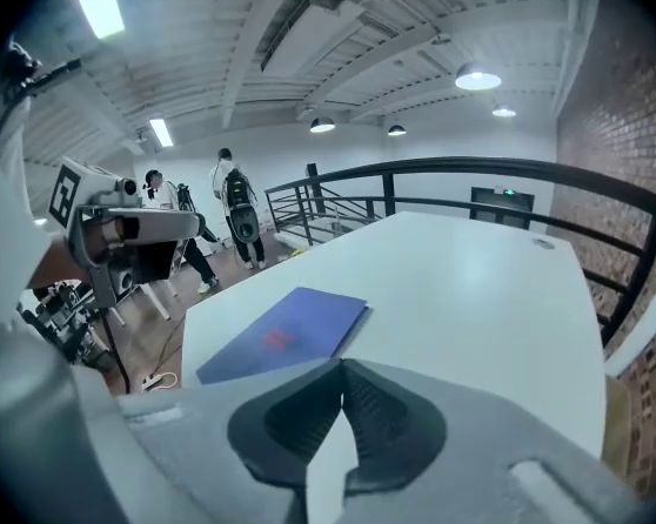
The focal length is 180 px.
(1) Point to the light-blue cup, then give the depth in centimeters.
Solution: The camera can't see the light-blue cup from here.
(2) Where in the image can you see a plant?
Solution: I can't see the plant here.
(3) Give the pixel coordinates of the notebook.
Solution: (x=282, y=333)
